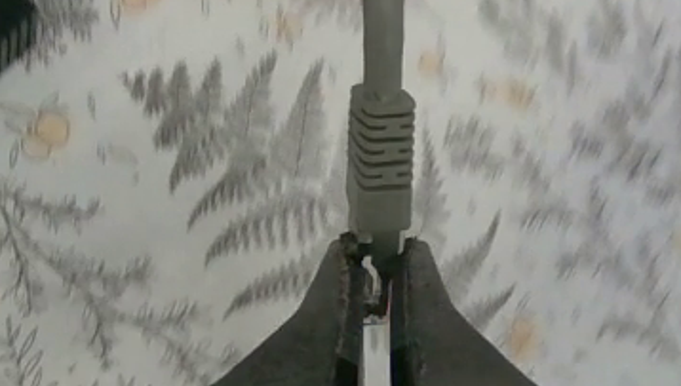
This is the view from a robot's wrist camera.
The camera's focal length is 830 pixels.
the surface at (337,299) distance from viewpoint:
0.11 meters.
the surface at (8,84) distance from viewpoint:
0.25 meters.
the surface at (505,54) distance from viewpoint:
0.33 meters.
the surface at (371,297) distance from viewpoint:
0.12 meters.
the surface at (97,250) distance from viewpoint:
0.25 meters.
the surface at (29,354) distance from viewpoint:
0.24 meters.
